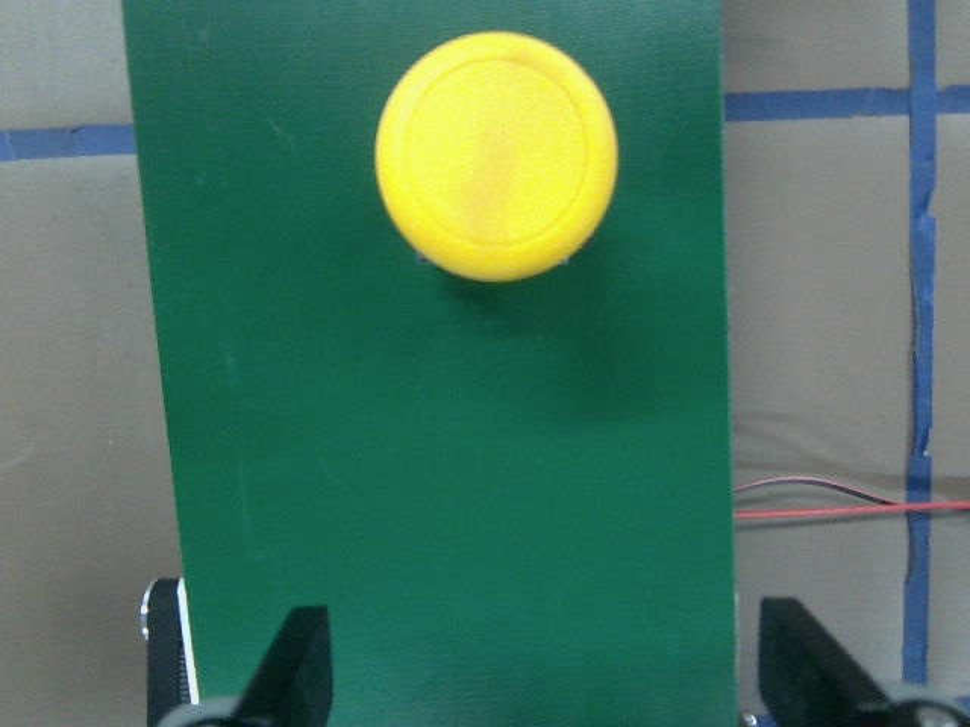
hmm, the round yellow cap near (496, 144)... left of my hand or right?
left
